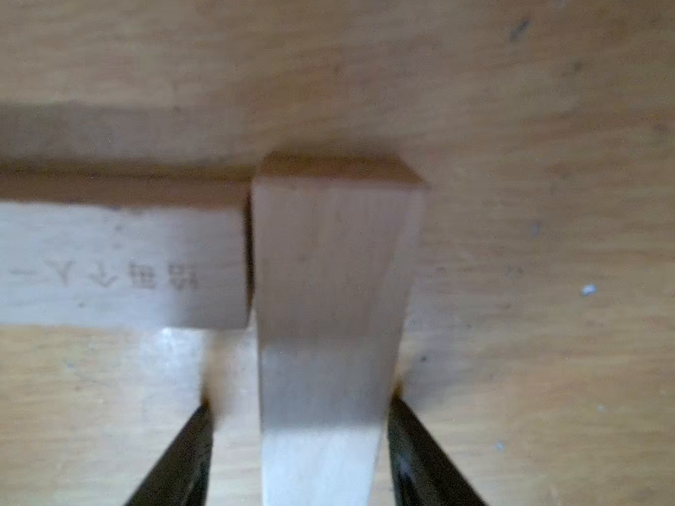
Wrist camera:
How far back from the lens is the surface at [301, 23]? Measure in centimeters. Number only. 5.4
How big is the depth gap between the surface at [667, 331] and the surface at [288, 127]? Measure in centimeters. Number only. 3.9
Which of these two is further from the camera: the surface at [562, 399], the surface at [50, 132]? surface at [562, 399]
Estimate the camera's range to the surface at [253, 352]. Measure in centimeters. Number only. 8.4
Could you work out the distance between the surface at [301, 23] and the surface at [253, 352]? Measure in centimeters. Number only. 7.0
Work out how far the surface at [5, 475] is from the camera's viewpoint. Measure in centimeters. Number only. 9.4
